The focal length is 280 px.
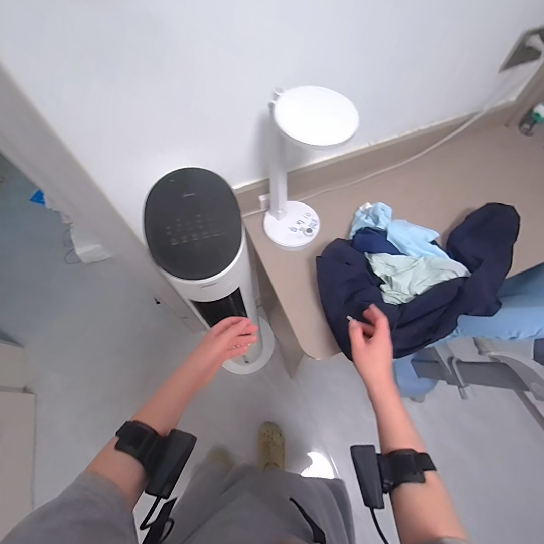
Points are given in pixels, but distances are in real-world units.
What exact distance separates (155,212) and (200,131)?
35.1 centimetres

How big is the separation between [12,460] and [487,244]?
1759 mm

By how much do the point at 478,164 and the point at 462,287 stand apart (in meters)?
0.738

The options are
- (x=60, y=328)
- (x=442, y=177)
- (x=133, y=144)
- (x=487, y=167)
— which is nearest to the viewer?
(x=133, y=144)

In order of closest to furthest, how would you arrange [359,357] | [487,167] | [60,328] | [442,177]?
[359,357] < [487,167] < [442,177] < [60,328]

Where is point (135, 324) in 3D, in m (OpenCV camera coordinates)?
(-0.637, 0.243, 1.304)

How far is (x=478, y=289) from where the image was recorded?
54.7cm

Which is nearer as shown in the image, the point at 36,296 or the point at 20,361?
the point at 20,361

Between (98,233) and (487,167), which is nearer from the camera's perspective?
(487,167)

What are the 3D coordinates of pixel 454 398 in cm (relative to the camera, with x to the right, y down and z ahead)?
(82.3, 57.0, 126.6)

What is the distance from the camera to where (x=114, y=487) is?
0.309 m

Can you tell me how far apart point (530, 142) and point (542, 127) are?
7.0 centimetres

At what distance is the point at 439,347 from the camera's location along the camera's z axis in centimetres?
104.9

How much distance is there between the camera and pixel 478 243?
0.704 m

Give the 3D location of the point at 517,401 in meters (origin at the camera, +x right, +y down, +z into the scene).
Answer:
(1.121, 0.591, 1.281)

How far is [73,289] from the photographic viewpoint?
4.949ft

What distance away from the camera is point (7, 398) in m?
1.162

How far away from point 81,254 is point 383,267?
1.567 meters

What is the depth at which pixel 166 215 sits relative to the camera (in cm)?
53.5

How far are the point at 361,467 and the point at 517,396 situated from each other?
1.373 m

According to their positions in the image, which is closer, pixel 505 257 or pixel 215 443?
pixel 505 257

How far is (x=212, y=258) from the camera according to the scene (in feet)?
1.710

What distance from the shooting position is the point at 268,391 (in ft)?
4.432
